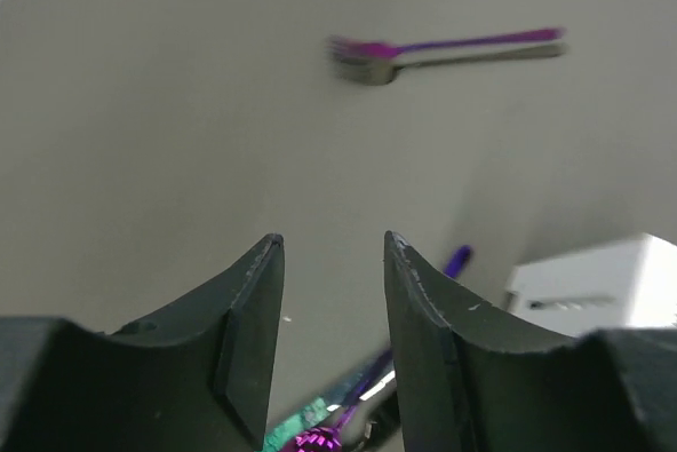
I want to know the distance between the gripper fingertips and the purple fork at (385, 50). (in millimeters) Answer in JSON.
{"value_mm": 266}
